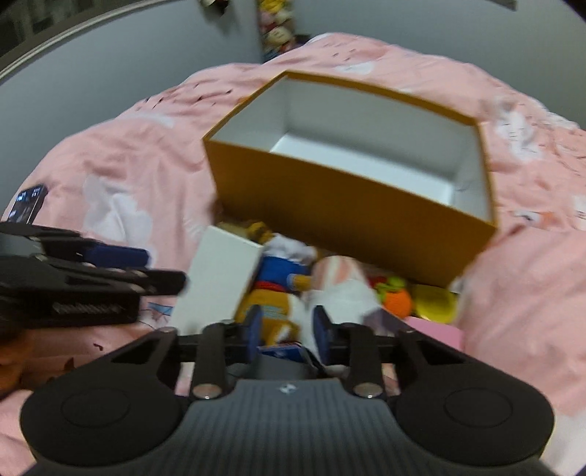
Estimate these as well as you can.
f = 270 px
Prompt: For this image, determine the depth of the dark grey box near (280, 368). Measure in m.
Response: 0.177 m

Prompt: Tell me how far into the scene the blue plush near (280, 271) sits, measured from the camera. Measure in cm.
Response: 24.4 cm

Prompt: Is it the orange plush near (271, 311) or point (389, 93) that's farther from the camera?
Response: point (389, 93)

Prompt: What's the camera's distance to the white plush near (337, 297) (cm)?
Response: 22.3 cm

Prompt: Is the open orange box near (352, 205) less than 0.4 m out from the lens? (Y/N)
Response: Y

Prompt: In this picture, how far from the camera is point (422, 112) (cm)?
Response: 32.4 cm

